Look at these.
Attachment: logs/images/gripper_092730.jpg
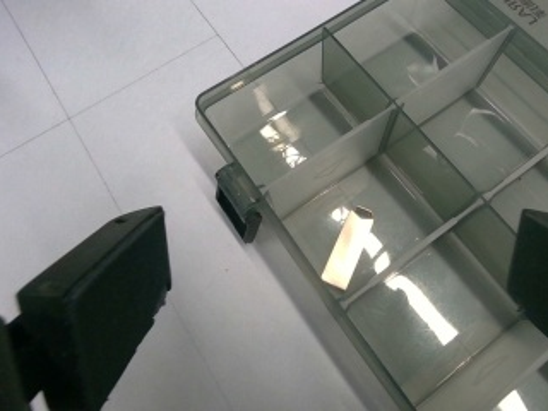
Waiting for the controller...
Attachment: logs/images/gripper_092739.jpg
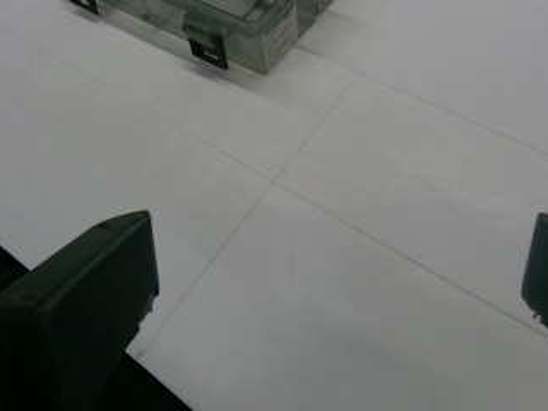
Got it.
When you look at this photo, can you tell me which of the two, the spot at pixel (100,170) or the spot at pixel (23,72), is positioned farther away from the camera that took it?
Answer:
the spot at pixel (23,72)
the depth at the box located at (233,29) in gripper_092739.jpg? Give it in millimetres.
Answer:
212 mm
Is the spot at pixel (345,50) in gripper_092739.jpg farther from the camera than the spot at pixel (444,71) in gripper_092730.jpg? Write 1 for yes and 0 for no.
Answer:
1
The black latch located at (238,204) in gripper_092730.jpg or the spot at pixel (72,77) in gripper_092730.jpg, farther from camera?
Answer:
the spot at pixel (72,77) in gripper_092730.jpg
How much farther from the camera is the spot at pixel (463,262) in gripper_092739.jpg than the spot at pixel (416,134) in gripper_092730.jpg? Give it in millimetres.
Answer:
34 mm
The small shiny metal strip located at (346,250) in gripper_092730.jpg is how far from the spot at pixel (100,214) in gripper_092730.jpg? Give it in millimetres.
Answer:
118 mm
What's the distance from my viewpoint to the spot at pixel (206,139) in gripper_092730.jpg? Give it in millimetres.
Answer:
192 mm
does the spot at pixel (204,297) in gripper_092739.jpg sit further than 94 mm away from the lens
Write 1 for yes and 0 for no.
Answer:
1
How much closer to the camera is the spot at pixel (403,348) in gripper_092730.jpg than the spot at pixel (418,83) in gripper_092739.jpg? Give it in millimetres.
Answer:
72 mm
